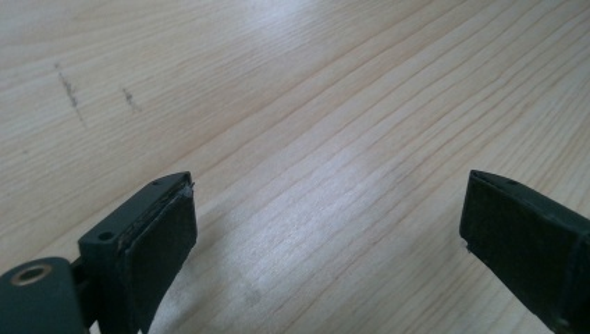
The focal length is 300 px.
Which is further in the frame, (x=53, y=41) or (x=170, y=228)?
(x=53, y=41)

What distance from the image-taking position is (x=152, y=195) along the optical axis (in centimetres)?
7.5

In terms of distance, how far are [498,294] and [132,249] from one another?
0.118 m

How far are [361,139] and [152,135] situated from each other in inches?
3.52

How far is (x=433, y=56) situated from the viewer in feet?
0.493

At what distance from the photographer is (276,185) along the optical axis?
0.396ft

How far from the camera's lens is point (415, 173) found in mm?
123

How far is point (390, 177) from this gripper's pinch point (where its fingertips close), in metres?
0.030

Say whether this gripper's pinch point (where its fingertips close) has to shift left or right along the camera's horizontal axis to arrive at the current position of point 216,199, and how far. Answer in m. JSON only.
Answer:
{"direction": "left", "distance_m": 0.041}

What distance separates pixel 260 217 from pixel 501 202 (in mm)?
77

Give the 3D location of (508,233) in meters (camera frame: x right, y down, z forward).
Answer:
(0.055, 0.017, 0.076)

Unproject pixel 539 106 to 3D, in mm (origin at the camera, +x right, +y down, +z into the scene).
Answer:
(114, -28, 139)

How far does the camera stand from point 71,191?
11.8cm

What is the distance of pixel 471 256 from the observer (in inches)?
4.39

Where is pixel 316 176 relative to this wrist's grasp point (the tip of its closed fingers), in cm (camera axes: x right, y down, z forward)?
(-0.1, -0.3, 1.0)

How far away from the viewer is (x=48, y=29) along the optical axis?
15.2 centimetres

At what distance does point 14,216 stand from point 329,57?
0.482 ft

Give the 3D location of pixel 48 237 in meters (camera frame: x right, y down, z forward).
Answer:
(-0.090, 0.026, 0.110)

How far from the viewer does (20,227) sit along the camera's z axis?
11.2cm

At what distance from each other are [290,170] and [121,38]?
113mm

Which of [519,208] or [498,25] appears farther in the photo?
[498,25]

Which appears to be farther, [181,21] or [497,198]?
[181,21]

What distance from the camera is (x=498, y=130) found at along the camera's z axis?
133 mm

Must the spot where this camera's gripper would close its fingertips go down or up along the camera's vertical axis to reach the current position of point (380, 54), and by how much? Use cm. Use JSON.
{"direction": "up", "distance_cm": 6.2}

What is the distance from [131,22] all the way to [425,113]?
0.155 metres
